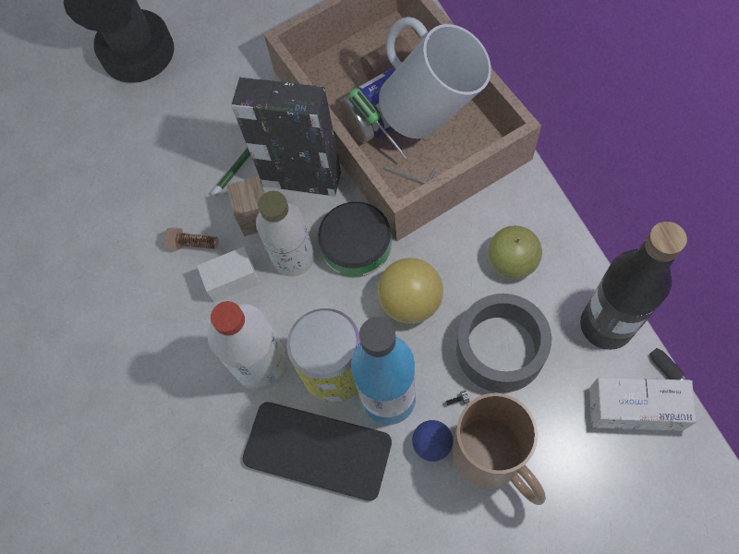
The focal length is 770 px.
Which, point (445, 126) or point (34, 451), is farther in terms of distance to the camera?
point (445, 126)

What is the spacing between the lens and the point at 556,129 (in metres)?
1.700

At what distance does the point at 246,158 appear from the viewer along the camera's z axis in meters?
0.965

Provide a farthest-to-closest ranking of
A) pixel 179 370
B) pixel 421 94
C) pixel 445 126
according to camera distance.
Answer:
pixel 445 126
pixel 179 370
pixel 421 94

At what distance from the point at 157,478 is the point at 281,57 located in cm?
51.3

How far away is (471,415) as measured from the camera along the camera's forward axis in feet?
2.573

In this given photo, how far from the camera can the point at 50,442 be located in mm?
851

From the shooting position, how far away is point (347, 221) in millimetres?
891

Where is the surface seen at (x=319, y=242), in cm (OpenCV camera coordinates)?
(-5.8, -4.0, 88.7)

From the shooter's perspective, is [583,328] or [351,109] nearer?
[583,328]

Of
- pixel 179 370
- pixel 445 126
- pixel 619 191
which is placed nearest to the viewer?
pixel 179 370

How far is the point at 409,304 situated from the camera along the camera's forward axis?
2.683 ft

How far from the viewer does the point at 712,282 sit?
135.9cm

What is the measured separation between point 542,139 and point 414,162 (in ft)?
3.059

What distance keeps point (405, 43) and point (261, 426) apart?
19.81 inches

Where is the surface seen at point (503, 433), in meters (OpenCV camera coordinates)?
(0.144, 0.167, 0.819)

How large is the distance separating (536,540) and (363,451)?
198mm

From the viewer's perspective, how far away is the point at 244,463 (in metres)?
0.821

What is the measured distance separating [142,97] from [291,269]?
33.9cm

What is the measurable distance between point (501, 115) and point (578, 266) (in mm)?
205

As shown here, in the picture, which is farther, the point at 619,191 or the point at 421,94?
the point at 619,191

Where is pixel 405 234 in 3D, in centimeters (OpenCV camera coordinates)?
(4.3, -5.1, 91.2)

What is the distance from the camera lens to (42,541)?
811 millimetres
